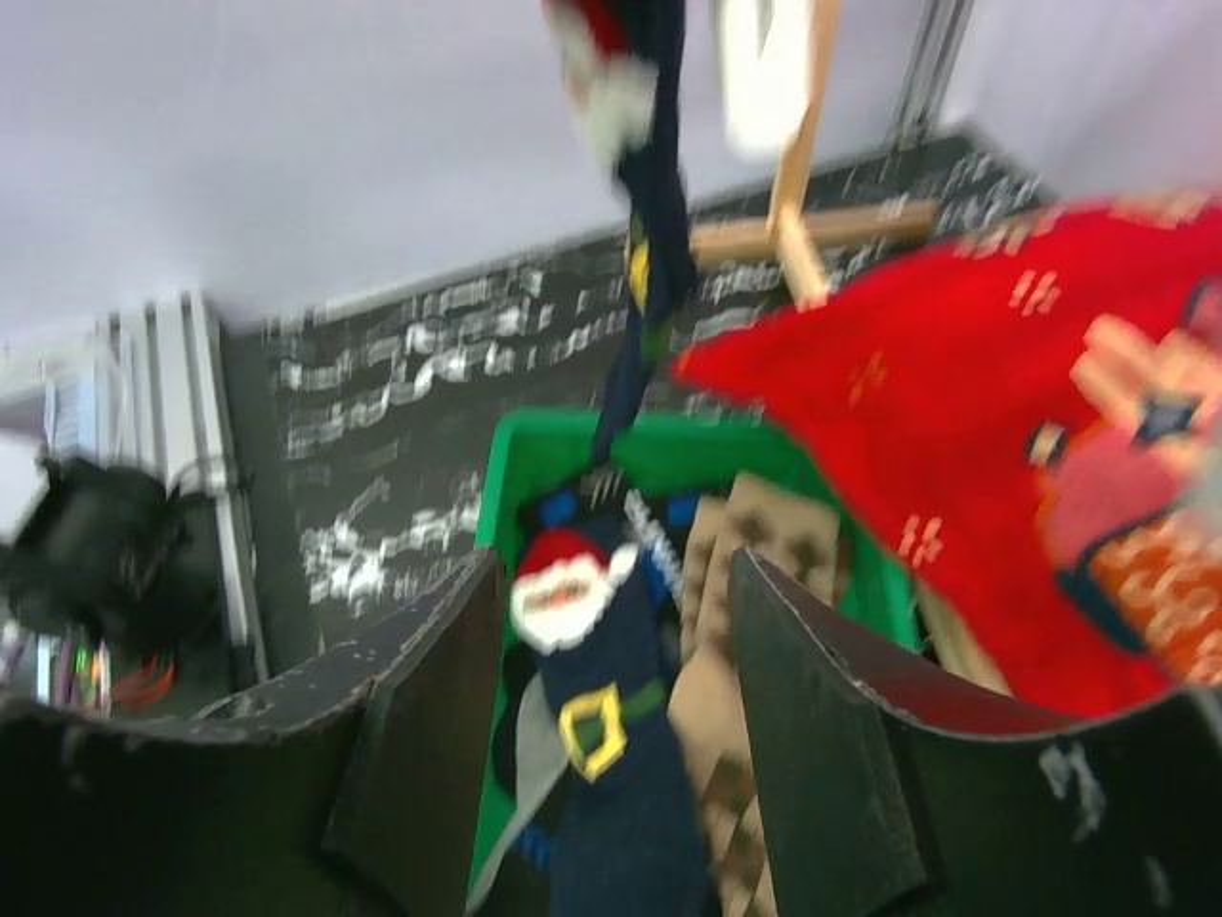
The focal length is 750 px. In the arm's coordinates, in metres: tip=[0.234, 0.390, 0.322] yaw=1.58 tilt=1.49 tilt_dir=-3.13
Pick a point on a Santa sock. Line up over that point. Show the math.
Santa sock: at (631, 849)
Where the gripper would land: (633, 802)
Gap right in the picture ≈ -0.001 m
Gap up in the picture ≈ -0.019 m
Picture right, in the arm's axes = (cos(yaw), sin(yaw)) = (cos(1.58), sin(1.58)) = (-0.009, 1.000)
Picture up, in the arm's axes = (-sin(yaw), cos(yaw)) = (-1.000, -0.009)
Move = gap right × picture right + gap up × picture up = -0.001 × (-0.009, 1.000) + (-0.019) × (-1.000, -0.009) = (0.019, -0.001) m
Goal = tip + move = (0.234, 0.390) + (0.019, -0.001) = (0.253, 0.389) m
Length of the move = √(0.019² + (-0.001)²) = 0.019 m
Lined up to begin with (within 0.02 m)? 0.019 < 0.02, so yes
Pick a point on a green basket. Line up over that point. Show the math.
Green basket: at (669, 453)
Where the gripper would land: (633, 802)
Gap right in the picture ≈ 0.025 m
Gap up in the picture ≈ 0.216 m
Picture right, in the arm's axes = (cos(yaw), sin(yaw)) = (cos(1.58), sin(1.58)) = (-0.009, 1.000)
Picture up, in the arm's axes = (-sin(yaw), cos(yaw)) = (-1.000, -0.009)
Move = gap right × picture right + gap up × picture up = 0.025 × (-0.009, 1.000) + 0.216 × (-1.000, -0.009) = (-0.216, 0.023) m
Goal = tip + move = (0.234, 0.390) + (-0.216, 0.023) = (0.018, 0.413) m
Length of the move = √((-0.216)² + 0.023²) = 0.217 m
Lined up to begin with (within 0.02 m)? 0.217 ≥ 0.02, so no
